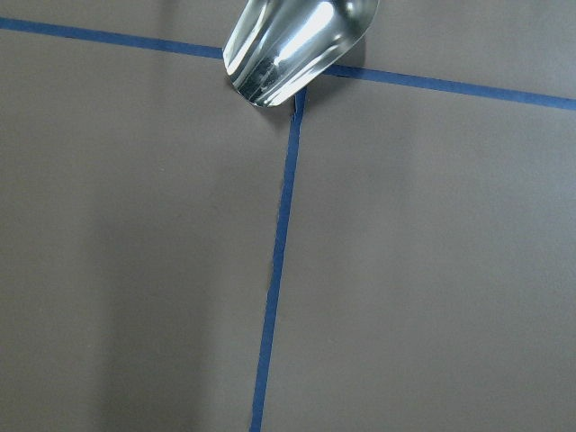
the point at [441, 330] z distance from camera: 15 in
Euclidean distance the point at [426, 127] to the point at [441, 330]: 7 in
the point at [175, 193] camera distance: 15 in
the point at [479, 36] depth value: 15 in
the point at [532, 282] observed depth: 15 in
